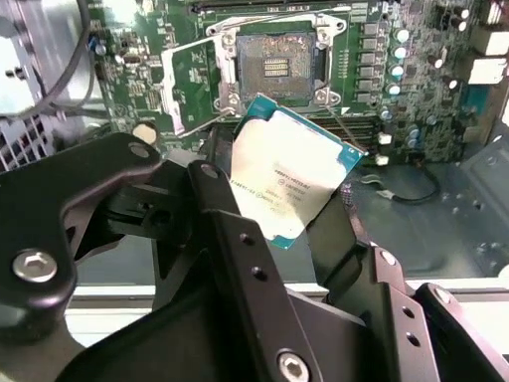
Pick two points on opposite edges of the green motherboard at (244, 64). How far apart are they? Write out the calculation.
Physical span ≈ 29.9 cm
Opposite edges: (96, 64), (504, 64)
Span in the image = 504 − 96 = 408 px
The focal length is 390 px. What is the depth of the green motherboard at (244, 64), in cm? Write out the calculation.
Distance from the camera = focal length × physical span ÷ span in the image = 390 × 29.9 ÷ 408 = 28.6 cm
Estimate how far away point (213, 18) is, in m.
0.286
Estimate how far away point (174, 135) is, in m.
0.341
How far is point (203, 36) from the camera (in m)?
0.294
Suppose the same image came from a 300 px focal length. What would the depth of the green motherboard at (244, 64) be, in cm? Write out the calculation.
Distance from the camera = focal length × physical span ÷ span in the image = 300 × 29.9 ÷ 408 = 22.0 cm
